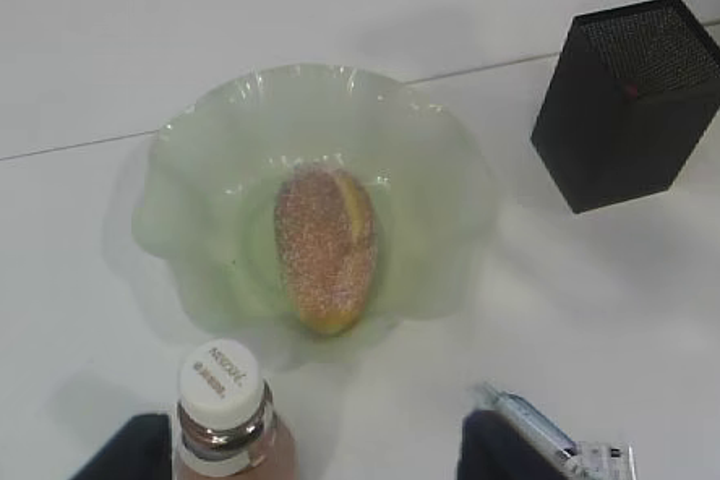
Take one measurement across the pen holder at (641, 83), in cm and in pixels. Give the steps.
Actual size ~ 9.7 cm
Edge pixels: (559, 62), (692, 145)
Size in pixels = sqrt((692 - 559)**2 + (145 - 62)**2) = 157 px
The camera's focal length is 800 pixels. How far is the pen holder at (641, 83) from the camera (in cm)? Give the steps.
Distance = focal length * actual size / size in pixels = 800 * 9.7 / 157 = 49.4 cm
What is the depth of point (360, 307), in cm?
47.0
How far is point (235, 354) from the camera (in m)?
0.300
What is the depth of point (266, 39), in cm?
63.5
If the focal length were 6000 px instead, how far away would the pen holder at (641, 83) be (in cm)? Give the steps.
Distance = focal length * actual size / size in pixels = 6000 * 9.7 / 157 = 370.7 cm
